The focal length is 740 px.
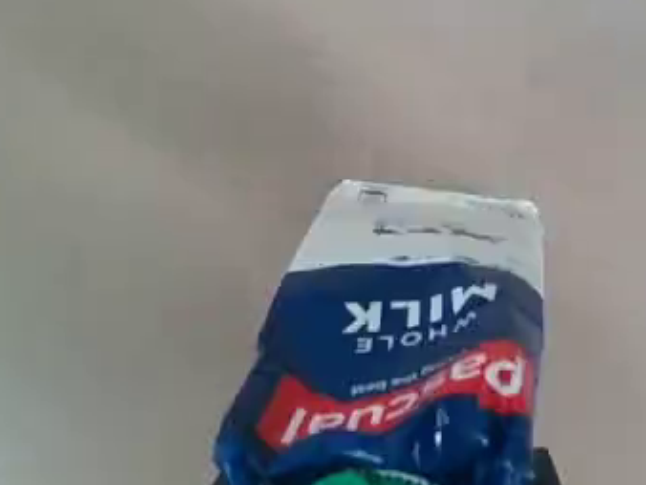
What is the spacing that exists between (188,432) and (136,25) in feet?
0.809

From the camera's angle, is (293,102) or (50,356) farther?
(50,356)

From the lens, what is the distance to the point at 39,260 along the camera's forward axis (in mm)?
443

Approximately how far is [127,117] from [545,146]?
21.8 centimetres

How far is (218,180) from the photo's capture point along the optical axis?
40.9 centimetres

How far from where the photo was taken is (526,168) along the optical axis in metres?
0.383

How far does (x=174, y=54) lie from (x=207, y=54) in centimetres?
1.6

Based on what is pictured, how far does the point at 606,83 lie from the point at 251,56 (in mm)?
180

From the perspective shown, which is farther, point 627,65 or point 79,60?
point 79,60

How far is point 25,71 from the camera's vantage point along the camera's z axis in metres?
0.400

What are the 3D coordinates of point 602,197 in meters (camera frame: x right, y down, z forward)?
(0.151, -0.024, 0.383)

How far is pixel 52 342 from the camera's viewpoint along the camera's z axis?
46.4 centimetres

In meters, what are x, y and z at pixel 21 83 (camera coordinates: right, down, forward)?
(-0.150, -0.081, 0.402)

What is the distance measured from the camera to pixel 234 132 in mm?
397

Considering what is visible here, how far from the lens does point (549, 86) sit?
0.364m

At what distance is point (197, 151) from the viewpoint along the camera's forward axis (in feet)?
1.327

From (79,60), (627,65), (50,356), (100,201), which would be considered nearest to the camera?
(627,65)

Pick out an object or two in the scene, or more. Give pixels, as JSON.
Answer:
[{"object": "carton", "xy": [396, 354]}]
